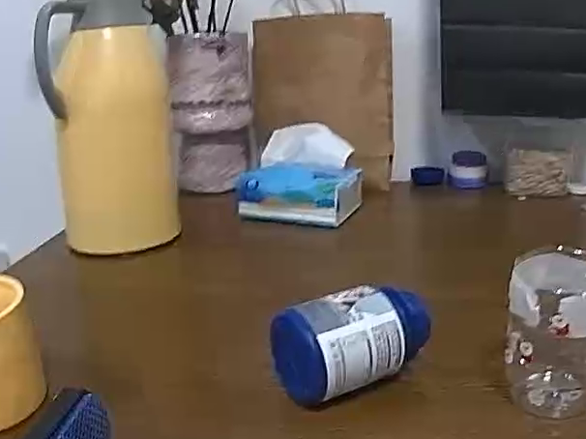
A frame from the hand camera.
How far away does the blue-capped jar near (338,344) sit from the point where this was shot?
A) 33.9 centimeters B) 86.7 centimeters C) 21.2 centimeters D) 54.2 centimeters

A)

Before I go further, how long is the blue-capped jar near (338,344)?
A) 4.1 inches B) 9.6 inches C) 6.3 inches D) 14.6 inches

A)

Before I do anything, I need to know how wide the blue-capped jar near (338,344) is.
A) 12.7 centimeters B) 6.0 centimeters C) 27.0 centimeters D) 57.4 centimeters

B)

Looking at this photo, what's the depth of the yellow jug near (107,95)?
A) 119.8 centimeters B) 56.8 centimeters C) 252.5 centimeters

B)

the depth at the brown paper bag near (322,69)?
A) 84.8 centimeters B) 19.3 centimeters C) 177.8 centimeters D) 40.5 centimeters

A)

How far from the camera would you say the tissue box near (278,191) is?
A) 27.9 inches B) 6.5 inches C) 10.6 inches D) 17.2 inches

A)

